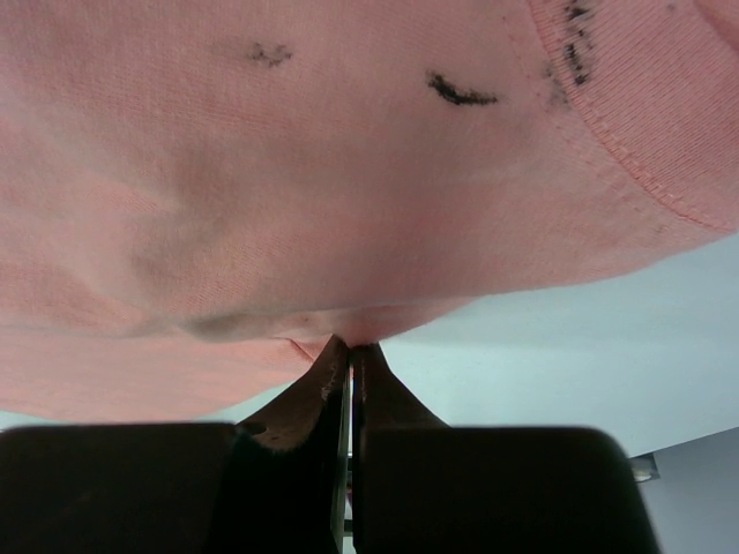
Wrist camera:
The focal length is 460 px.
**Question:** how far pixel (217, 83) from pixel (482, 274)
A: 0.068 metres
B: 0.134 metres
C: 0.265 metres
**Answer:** A

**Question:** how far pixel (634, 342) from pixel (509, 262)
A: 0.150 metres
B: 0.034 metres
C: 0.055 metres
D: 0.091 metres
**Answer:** D

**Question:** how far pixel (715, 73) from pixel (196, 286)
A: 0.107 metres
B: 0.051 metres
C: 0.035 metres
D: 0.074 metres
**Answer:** A

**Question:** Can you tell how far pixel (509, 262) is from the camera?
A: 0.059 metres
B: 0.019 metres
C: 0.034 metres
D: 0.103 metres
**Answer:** D

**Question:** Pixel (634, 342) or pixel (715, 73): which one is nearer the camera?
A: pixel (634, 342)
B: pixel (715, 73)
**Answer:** B

